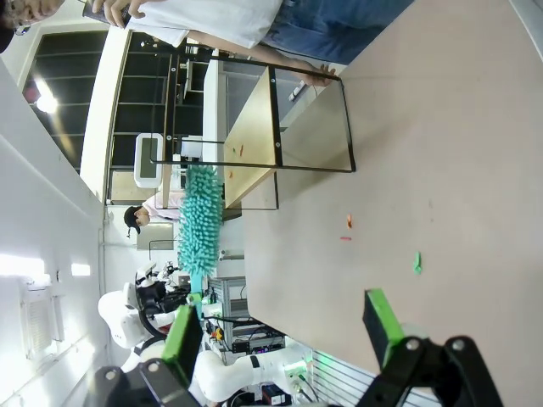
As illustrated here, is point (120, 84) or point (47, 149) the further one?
point (120, 84)

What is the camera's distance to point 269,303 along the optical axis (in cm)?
100.0

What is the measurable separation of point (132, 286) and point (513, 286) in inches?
33.10

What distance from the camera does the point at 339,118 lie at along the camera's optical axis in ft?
1.962

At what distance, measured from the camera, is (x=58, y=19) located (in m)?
3.767

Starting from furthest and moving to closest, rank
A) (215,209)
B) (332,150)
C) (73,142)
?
(73,142)
(215,209)
(332,150)

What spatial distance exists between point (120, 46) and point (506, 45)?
21.554 ft

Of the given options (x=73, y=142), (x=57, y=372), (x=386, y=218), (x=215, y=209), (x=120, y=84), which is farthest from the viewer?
(x=120, y=84)

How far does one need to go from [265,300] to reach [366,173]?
65.3cm

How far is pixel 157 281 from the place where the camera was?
0.809 meters

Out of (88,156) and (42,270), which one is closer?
(42,270)

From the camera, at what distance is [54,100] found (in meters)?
4.439

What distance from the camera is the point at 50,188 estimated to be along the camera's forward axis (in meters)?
2.887

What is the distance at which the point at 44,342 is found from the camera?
231.8 cm

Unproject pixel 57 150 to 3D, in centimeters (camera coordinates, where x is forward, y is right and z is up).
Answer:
(299.5, -258.9, 71.6)

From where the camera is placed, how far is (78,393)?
2844mm

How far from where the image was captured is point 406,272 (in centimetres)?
42.8

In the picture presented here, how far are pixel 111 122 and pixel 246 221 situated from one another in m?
5.175

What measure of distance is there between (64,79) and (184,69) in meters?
2.623

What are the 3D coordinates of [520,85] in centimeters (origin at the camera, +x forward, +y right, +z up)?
(23.6, 27.6, 13.8)

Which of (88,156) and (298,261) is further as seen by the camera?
(88,156)

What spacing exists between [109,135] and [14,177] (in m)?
3.381

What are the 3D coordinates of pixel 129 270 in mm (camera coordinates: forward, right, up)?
(5494, -2810, -1203)
